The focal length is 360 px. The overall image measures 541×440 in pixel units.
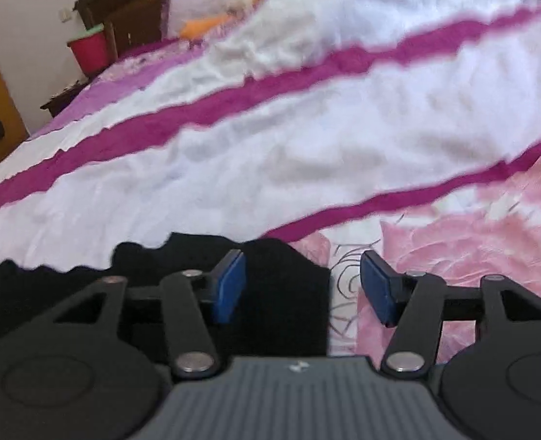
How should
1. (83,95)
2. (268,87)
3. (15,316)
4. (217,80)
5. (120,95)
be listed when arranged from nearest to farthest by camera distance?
(15,316) < (268,87) < (217,80) < (120,95) < (83,95)

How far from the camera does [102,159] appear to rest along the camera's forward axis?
466mm

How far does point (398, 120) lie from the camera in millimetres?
259

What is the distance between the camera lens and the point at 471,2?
54.0cm

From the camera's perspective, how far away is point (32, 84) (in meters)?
2.060

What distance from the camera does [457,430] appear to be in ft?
0.138

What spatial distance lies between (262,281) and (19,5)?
2.731 meters

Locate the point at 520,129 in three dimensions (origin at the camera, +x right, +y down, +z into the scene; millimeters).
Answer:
(180, -60, 209)

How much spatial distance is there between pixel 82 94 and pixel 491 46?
1.439m

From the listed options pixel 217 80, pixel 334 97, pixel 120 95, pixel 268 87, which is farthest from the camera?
pixel 120 95

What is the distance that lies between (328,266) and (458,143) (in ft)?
0.416

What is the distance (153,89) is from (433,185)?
60.8 cm

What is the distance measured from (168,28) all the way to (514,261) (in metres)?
1.914

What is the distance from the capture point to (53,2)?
1.715 metres

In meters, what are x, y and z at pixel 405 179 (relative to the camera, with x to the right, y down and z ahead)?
(0.085, -0.024, 0.216)

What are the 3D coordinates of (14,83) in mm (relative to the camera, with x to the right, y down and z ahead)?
(-1939, -918, 2053)

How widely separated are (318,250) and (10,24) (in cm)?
280.8

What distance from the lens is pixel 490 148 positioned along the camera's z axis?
20.9 cm

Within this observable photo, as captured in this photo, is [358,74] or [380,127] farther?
[358,74]

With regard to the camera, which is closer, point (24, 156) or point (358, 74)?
point (358, 74)

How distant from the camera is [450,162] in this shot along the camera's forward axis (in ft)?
0.700

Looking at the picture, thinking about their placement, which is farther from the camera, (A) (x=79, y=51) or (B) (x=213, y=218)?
(A) (x=79, y=51)

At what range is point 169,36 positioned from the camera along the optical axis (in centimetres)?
164.3
